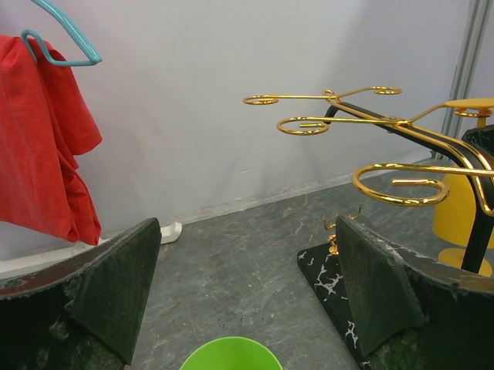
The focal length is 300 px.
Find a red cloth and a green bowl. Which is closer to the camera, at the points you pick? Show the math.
Red cloth: pixel (49, 127), depth: about 31.1 cm
Green bowl: pixel (228, 352), depth: about 24.6 cm
Compare the depths: 24.6 < 31.1
Closer to the camera: green bowl
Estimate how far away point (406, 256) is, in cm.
9.4
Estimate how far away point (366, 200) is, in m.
0.685
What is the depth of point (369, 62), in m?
0.653
